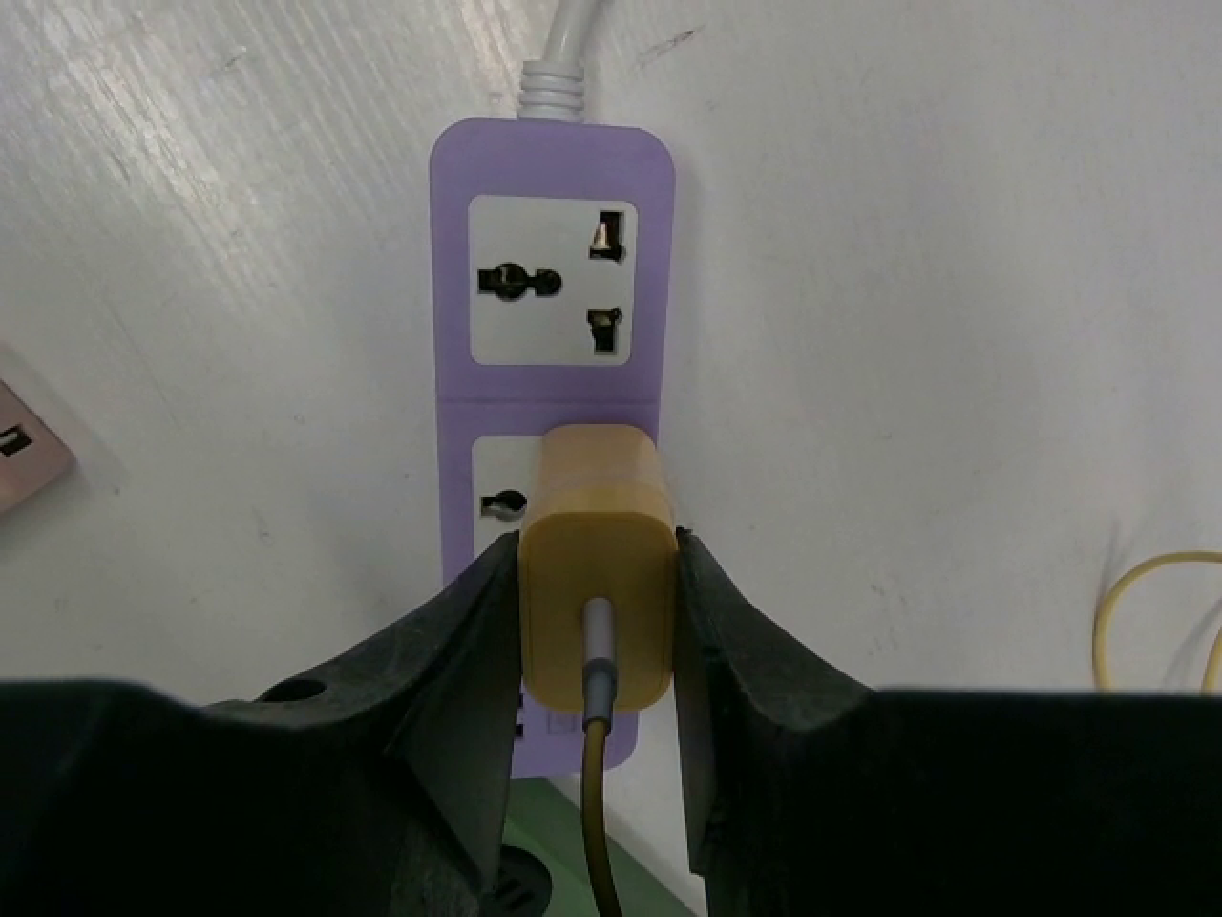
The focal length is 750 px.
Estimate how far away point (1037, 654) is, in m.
0.251
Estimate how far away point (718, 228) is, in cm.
18.3
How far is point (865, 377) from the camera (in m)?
0.204
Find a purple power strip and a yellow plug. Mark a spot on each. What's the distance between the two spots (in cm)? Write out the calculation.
Purple power strip: at (554, 161), depth ≈ 14.3 cm
Yellow plug: at (600, 539), depth ≈ 12.8 cm
Gap in the image plane ≈ 7.1 cm
Depth gap = 14.3 - 12.8 = 1.5 cm
Distance = √(gap in the image plane² + depth gap²) = √(7.1² + 1.5²) = 7.3 cm
